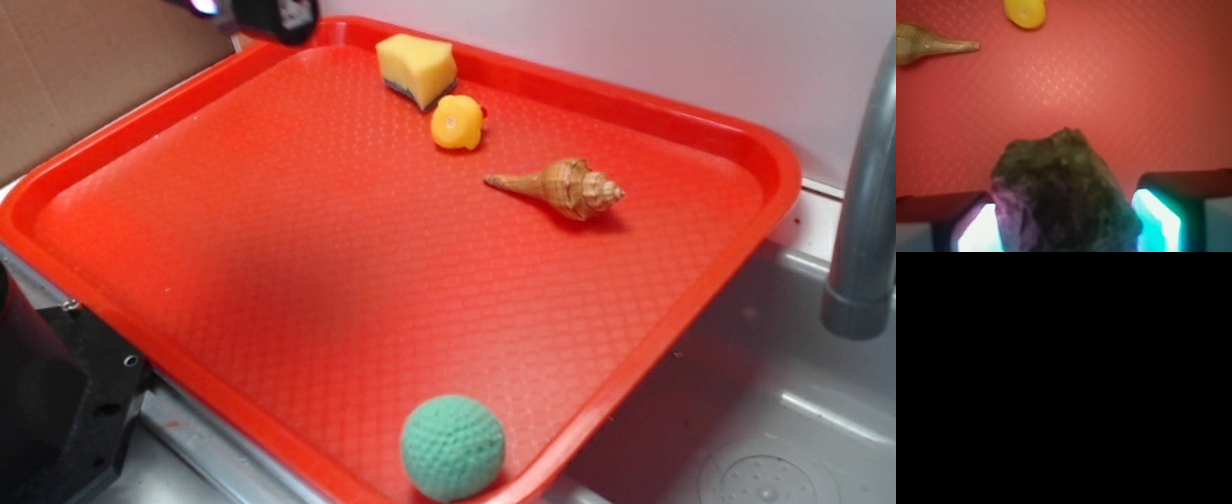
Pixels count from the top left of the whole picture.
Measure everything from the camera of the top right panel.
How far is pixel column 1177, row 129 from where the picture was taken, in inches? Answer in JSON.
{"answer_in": 8}
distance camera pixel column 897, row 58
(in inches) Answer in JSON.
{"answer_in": 7}
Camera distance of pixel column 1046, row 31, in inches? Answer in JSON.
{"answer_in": 7}
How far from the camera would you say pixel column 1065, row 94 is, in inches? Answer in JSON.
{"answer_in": 7}
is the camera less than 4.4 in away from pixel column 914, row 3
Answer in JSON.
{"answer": false}
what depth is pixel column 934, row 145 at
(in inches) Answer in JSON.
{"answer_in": 7}
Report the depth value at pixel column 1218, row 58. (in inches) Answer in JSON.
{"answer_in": 8}
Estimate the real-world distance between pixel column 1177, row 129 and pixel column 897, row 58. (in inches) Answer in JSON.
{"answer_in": 9}
